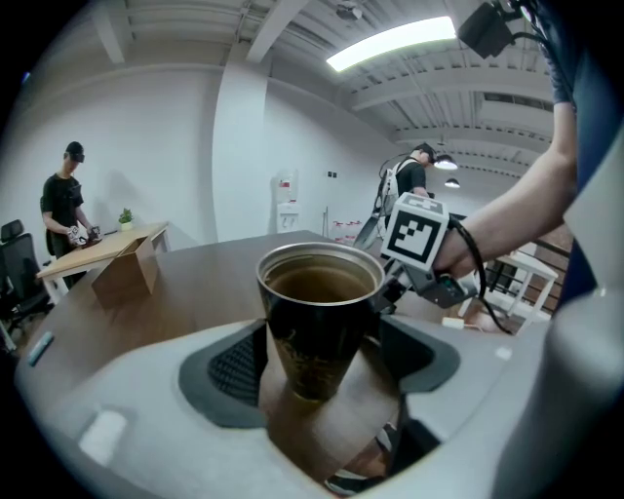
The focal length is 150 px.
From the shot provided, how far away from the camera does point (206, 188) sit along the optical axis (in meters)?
1.34

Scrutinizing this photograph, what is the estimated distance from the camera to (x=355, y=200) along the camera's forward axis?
272.6 cm

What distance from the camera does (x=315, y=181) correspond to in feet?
6.96

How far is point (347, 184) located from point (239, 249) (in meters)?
2.41

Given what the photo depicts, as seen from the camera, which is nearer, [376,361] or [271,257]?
[271,257]

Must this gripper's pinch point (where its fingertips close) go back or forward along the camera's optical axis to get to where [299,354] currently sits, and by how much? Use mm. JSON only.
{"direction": "back", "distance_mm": 29}

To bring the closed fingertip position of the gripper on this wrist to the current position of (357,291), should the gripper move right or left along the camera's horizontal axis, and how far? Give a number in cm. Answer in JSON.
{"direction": "right", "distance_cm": 2.4}

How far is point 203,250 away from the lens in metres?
0.54

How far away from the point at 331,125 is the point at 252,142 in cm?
136.0

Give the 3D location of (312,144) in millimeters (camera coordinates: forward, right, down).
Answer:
(1877, -54, -1506)

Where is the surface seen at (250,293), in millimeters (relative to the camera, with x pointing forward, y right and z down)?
(321, -156, 109)

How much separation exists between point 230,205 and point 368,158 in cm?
262.0

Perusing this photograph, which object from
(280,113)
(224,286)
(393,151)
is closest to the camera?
(224,286)

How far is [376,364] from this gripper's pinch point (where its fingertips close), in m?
0.16

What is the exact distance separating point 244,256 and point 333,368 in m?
0.51

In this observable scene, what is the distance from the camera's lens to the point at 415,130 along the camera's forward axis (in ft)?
8.04

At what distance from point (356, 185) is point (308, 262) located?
288.6 centimetres

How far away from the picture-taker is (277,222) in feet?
5.79

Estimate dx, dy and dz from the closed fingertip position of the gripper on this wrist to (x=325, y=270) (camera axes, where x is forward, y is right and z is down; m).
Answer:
(0.003, -0.001, -0.036)

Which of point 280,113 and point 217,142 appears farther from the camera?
point 280,113

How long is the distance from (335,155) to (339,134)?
38.6 cm

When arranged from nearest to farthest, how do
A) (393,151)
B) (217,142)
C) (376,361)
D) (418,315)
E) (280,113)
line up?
(376,361) < (418,315) < (217,142) < (280,113) < (393,151)

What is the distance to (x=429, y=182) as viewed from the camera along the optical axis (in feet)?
11.17

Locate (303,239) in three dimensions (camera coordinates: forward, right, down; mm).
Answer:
(748, -64, -44)

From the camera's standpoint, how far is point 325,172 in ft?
7.10

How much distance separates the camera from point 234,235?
155.0 centimetres

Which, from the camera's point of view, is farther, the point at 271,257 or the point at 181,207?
the point at 181,207
